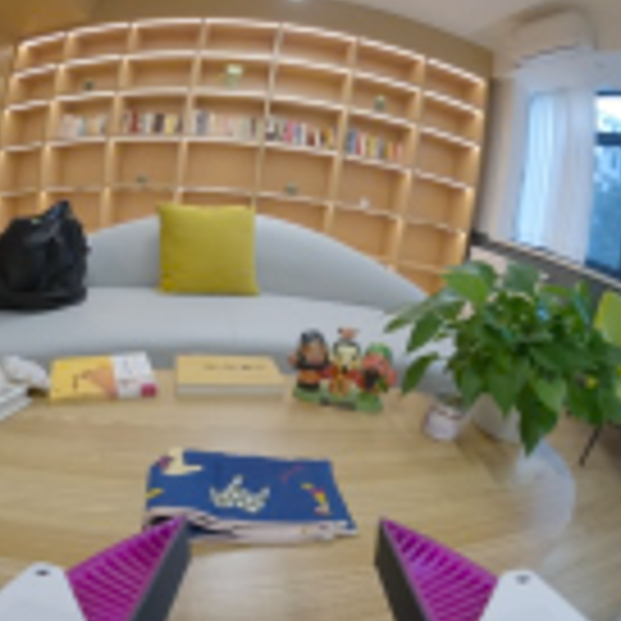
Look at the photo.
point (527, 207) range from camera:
2.97 meters
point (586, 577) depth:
0.83 meters
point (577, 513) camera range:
1.16 meters
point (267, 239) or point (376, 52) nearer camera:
point (267, 239)
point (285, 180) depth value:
3.02 meters
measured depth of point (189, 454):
0.48 meters
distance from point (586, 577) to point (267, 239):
1.83 meters
